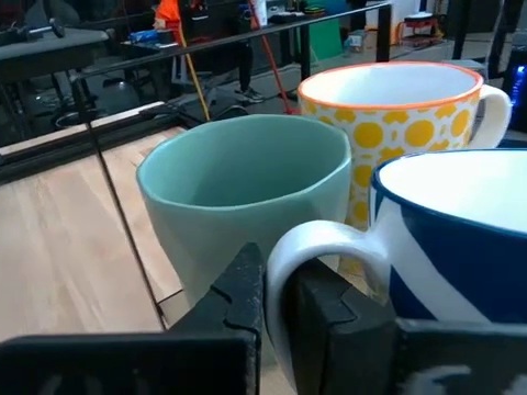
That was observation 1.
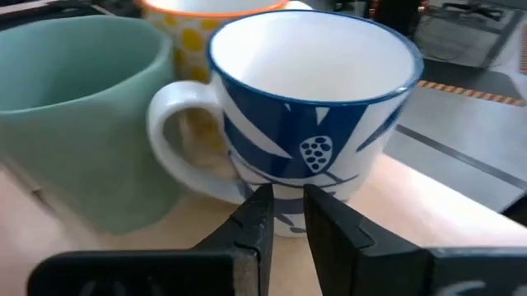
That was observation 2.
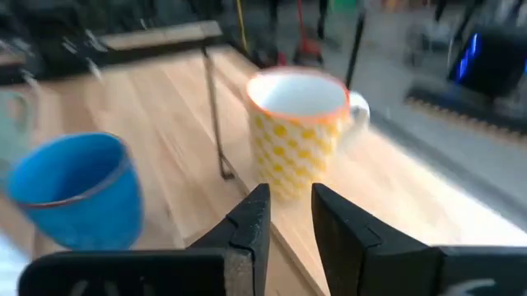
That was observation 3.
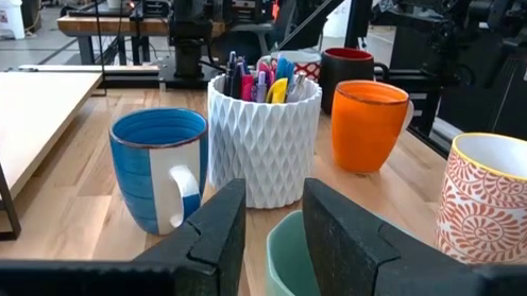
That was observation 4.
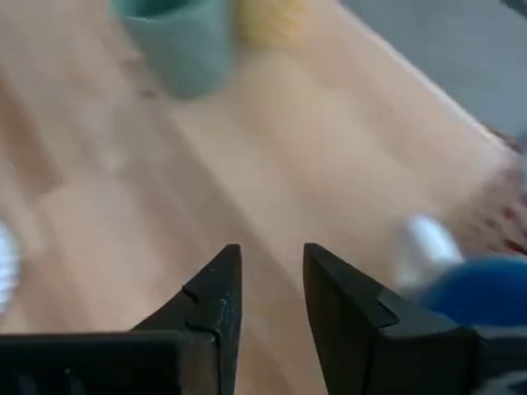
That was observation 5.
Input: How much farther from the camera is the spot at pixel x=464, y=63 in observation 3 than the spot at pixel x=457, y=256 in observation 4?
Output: 203 cm
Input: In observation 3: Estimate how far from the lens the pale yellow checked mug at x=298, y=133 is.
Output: 20 cm
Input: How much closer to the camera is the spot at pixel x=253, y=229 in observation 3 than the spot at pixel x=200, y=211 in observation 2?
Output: 11 cm
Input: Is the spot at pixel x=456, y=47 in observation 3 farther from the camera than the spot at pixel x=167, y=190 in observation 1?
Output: yes
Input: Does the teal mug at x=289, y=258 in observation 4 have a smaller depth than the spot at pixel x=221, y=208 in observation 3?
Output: yes
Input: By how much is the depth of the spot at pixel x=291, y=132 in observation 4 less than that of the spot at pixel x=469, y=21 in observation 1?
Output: 325 cm
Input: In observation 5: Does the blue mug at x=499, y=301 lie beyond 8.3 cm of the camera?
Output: yes
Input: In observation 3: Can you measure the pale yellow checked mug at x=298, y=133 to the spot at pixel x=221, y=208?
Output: 16 cm
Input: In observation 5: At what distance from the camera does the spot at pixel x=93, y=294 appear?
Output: 31 cm
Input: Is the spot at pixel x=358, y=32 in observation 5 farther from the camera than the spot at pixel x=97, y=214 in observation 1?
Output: no
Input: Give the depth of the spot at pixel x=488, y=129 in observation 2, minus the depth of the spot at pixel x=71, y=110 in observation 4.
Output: 124 cm
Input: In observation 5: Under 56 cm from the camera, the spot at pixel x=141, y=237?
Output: yes
